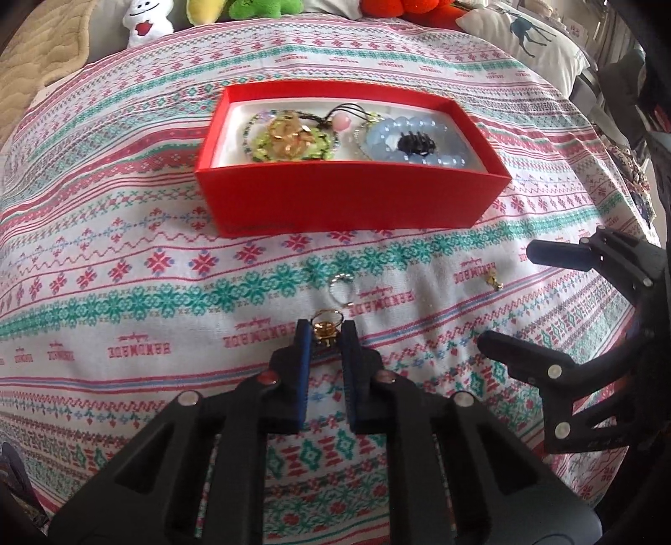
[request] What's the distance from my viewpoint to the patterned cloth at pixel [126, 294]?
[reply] approximately 111 mm
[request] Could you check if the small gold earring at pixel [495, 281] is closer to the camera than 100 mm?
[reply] no
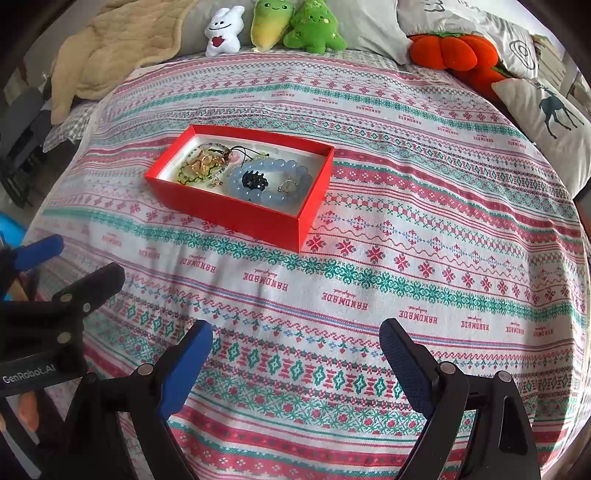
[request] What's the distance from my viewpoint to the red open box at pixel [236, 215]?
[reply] approximately 193 mm
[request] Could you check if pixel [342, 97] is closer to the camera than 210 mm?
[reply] no
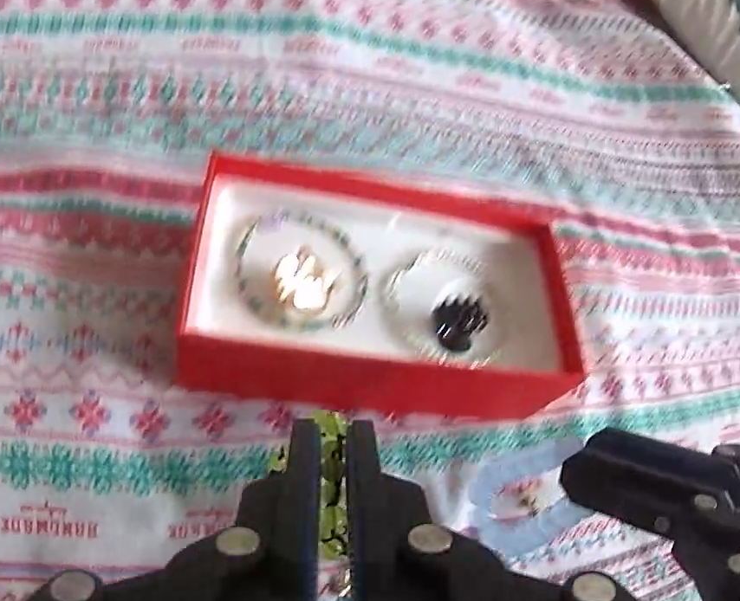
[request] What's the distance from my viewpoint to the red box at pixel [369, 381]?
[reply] approximately 217 mm
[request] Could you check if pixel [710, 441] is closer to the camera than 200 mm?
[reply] no
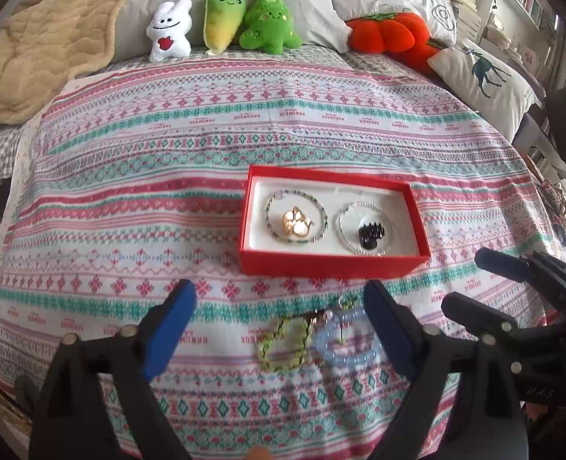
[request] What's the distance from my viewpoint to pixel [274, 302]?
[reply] approximately 210 mm
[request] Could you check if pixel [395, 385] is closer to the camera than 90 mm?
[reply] no
